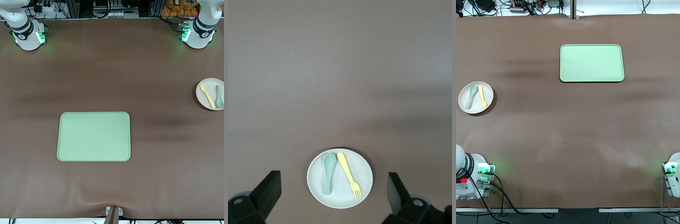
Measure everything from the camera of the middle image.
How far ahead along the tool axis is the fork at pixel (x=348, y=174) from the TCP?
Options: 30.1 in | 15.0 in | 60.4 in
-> 15.0 in
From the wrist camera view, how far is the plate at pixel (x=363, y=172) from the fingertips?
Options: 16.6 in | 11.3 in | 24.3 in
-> 16.6 in
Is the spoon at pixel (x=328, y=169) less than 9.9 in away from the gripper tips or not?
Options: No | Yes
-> No
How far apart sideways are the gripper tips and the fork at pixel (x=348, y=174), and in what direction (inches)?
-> right 0.7 in
